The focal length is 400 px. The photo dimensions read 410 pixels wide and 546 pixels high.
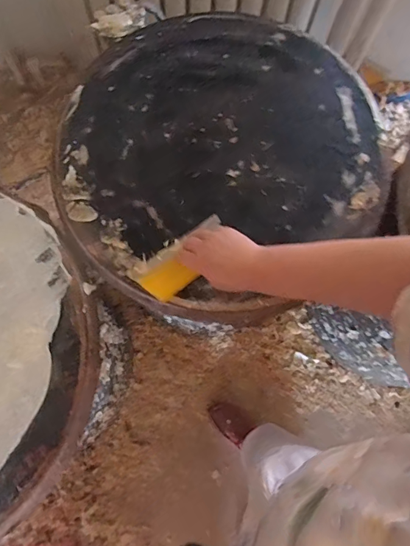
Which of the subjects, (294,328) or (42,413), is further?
(294,328)

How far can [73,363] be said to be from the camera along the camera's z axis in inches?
24.16

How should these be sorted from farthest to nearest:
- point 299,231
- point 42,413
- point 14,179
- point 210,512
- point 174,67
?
point 14,179 > point 210,512 > point 174,67 > point 299,231 > point 42,413

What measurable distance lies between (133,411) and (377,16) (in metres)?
1.46

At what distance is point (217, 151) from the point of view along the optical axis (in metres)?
0.69

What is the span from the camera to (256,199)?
0.66m

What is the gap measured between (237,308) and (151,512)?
87.1 cm

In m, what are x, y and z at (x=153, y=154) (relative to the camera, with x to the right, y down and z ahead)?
(-0.089, -0.205, 0.681)

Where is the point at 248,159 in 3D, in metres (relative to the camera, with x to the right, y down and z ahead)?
(0.075, -0.194, 0.679)

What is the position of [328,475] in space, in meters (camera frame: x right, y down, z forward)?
(0.093, 0.152, 0.317)

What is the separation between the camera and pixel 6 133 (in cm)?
142.9

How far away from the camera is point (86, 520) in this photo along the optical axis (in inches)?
46.44

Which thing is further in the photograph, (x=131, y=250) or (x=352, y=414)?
(x=352, y=414)

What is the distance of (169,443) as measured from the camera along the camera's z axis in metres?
1.25

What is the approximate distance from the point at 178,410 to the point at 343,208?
85.5 centimetres

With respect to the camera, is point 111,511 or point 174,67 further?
point 111,511

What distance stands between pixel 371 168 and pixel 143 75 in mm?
445

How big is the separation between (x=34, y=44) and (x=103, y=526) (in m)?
1.52

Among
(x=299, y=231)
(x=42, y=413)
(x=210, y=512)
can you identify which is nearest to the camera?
(x=42, y=413)

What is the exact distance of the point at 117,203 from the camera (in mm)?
665

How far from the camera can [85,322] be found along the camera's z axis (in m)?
0.63

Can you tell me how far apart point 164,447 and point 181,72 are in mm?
1043

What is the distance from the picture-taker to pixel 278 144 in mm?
689
